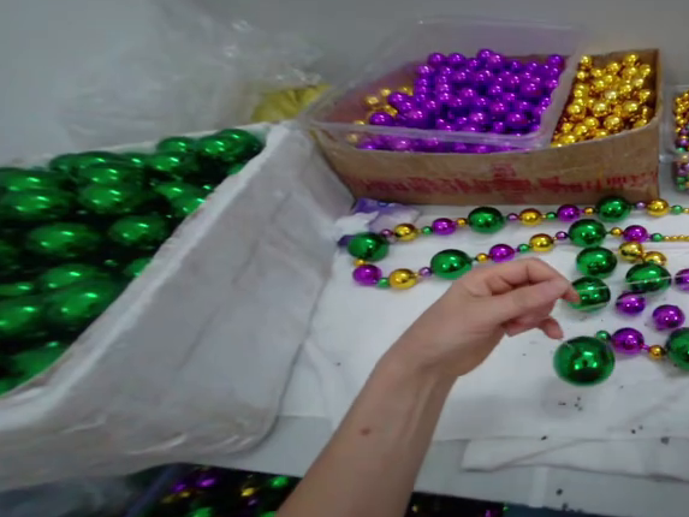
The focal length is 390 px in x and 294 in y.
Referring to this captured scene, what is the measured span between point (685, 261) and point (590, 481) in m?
0.343

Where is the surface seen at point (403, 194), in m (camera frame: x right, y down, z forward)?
(0.085, -0.145, 0.721)

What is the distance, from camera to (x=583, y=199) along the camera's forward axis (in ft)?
1.734

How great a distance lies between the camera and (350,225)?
70.6 centimetres

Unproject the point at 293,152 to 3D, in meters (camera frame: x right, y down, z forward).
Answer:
(-0.072, -0.212, 0.692)

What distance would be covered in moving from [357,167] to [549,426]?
0.555 metres

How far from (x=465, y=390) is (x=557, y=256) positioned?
0.807ft

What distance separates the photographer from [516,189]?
1.858 feet

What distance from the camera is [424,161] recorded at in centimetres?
57.4

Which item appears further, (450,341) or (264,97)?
(264,97)

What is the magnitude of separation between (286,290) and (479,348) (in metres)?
0.378

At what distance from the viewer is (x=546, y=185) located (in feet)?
1.723

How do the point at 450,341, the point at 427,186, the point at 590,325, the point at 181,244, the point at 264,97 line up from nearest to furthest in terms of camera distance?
the point at 450,341
the point at 590,325
the point at 181,244
the point at 427,186
the point at 264,97

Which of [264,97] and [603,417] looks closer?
[603,417]

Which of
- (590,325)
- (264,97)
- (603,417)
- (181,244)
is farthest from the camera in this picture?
(264,97)

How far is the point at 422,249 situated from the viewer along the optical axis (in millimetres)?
659

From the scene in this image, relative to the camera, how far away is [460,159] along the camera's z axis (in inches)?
21.06

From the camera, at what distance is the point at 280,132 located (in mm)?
695

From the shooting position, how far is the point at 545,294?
8.77 inches

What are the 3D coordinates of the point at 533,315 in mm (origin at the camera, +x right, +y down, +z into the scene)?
(108, 53, 238)

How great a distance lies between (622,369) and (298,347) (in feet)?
1.304

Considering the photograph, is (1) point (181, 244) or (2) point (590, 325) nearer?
(2) point (590, 325)

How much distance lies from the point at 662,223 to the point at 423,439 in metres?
0.483
